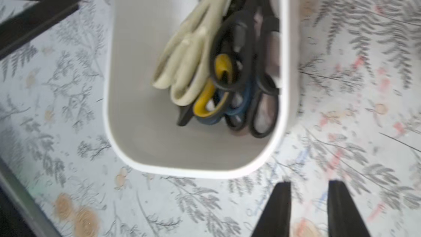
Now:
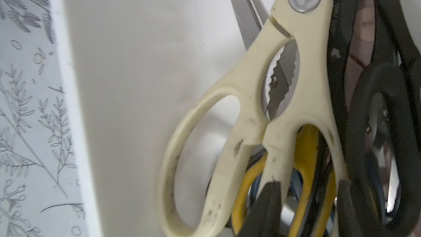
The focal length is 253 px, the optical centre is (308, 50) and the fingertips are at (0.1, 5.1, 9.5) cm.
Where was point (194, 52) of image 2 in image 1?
[176, 9]
